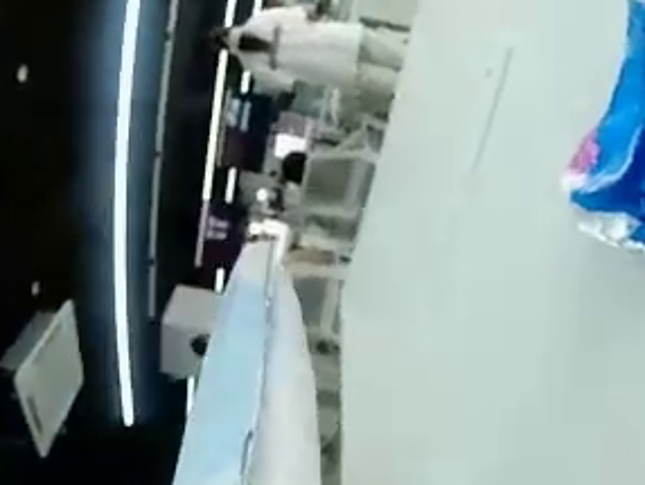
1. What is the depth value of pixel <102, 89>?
about 137.2 in
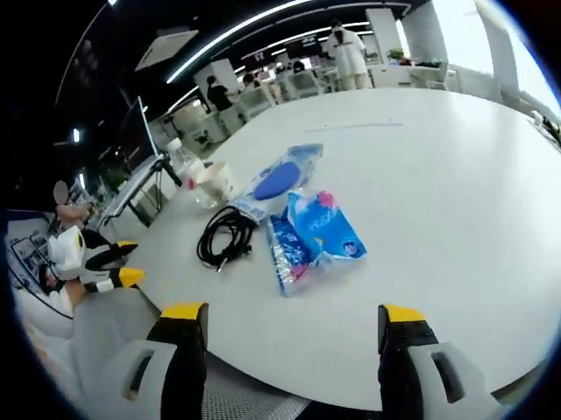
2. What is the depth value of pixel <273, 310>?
about 7.7 in
